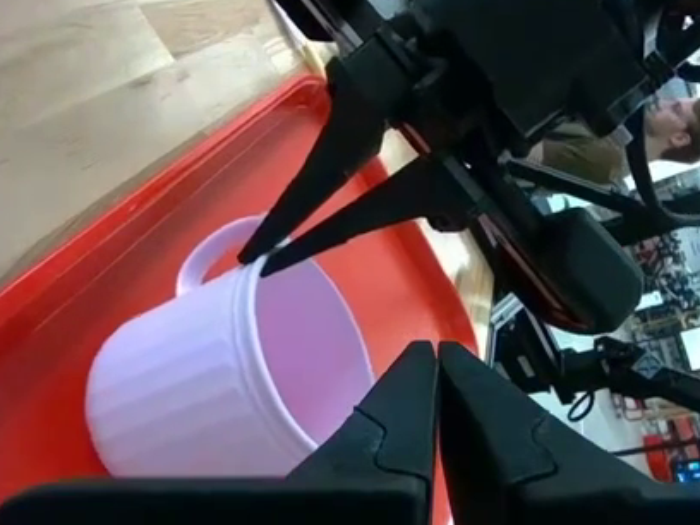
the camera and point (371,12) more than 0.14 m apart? Yes
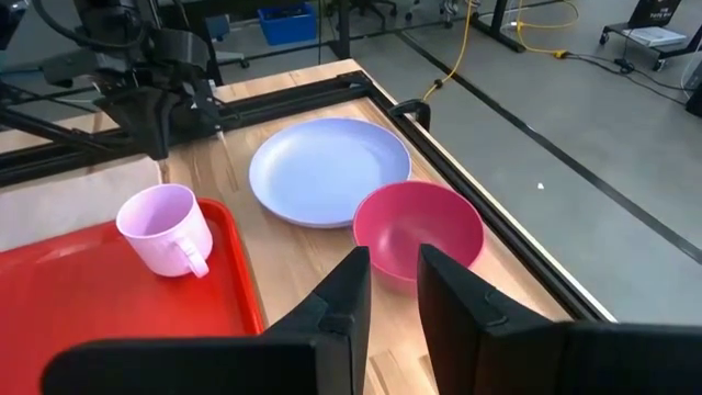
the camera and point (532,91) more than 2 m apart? Yes
